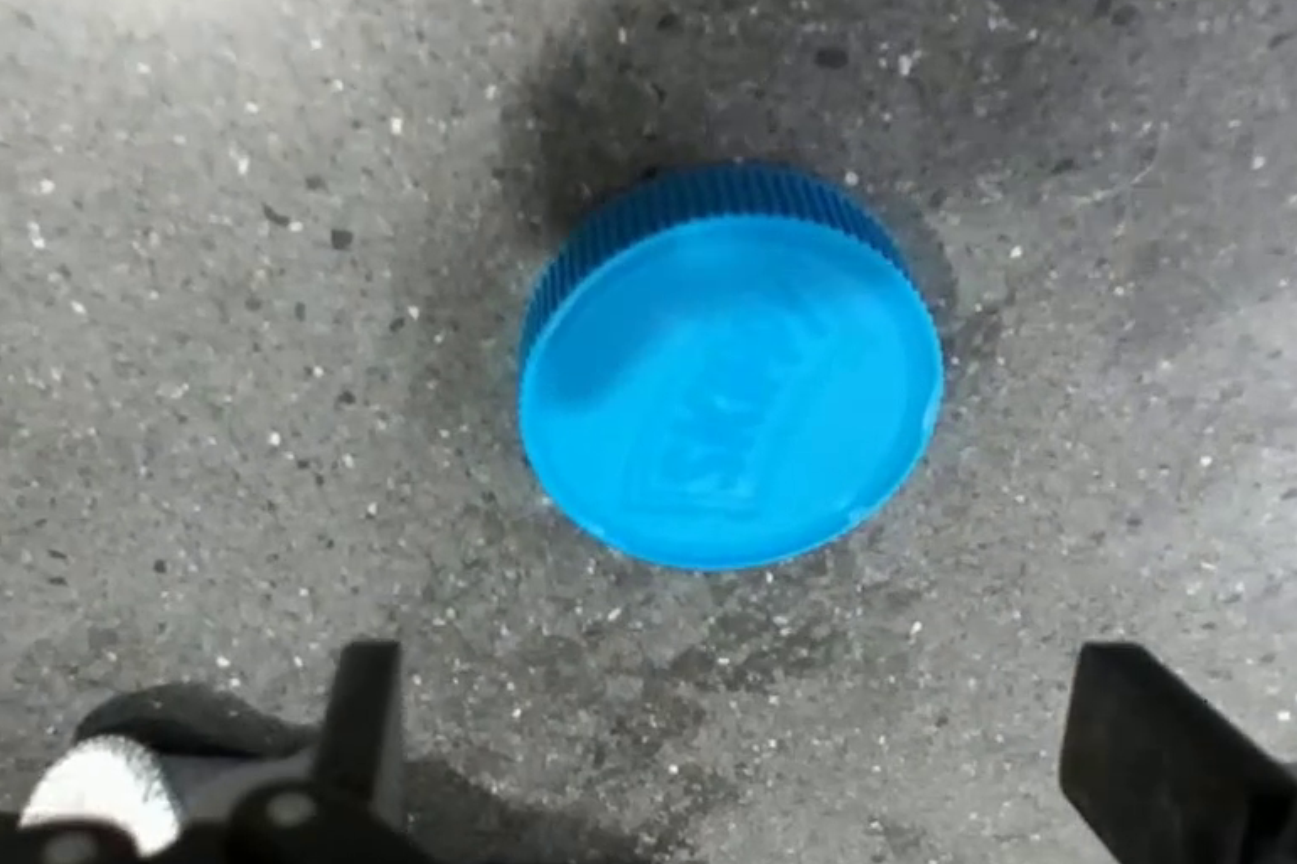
(1) Exceeds 5 centimetres in width: the blue lid?
Solution: yep
(2) Say the depth of the blue lid.
Solution: It's 20.9 centimetres away.
